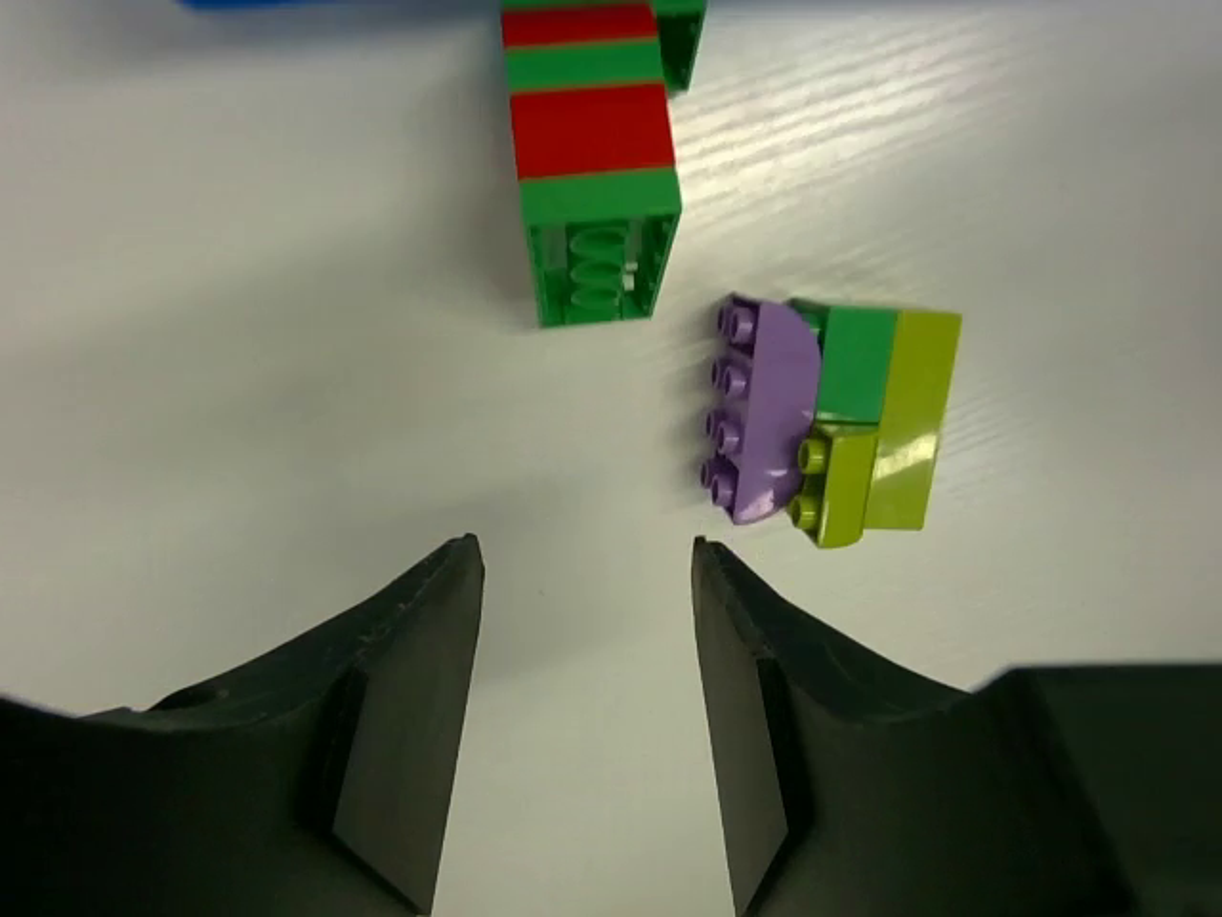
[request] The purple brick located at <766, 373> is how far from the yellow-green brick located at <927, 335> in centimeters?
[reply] approximately 4.6 cm
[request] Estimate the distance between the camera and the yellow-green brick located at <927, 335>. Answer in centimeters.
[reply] approximately 20.4 cm
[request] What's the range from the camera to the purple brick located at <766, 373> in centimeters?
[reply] approximately 20.3 cm
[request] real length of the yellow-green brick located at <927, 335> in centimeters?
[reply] approximately 6.2 cm
